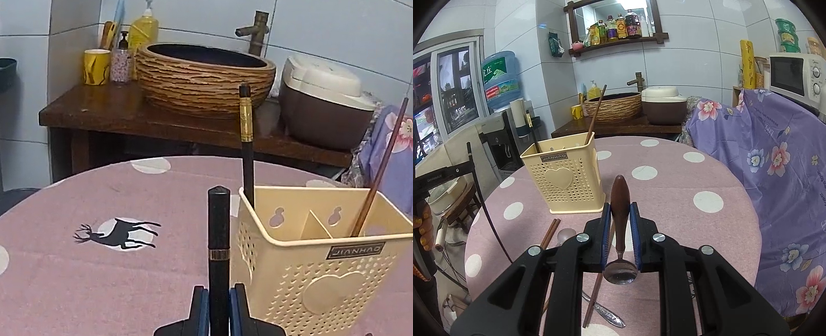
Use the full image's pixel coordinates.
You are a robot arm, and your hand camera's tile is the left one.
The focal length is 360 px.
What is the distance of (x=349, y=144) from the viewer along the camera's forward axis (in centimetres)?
83.3

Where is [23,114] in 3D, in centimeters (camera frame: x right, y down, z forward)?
(-49.6, -15.7, 87.2)

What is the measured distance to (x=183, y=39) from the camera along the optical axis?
1.176 meters

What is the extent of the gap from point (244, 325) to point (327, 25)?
1.256 m

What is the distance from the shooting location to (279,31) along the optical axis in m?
1.157

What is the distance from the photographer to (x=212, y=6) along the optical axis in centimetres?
112.2

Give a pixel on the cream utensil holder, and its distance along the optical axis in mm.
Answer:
(326, 273), 241 mm

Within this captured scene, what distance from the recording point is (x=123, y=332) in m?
0.304

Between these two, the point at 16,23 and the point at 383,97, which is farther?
the point at 383,97

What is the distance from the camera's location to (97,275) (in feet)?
1.201

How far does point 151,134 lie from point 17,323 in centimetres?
59.3

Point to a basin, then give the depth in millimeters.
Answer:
(207, 77), 802 millimeters

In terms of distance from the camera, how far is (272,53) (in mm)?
1193

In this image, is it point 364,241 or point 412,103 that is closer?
point 364,241

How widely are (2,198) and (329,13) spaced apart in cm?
120.4

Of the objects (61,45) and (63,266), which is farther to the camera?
(61,45)

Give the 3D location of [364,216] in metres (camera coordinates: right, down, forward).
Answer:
(0.144, 0.042, 0.301)

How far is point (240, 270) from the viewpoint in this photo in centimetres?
26.6

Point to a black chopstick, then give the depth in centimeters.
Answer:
(218,245), 10.5 centimeters

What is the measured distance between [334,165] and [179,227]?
1.810 feet

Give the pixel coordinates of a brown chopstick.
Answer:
(381,170)
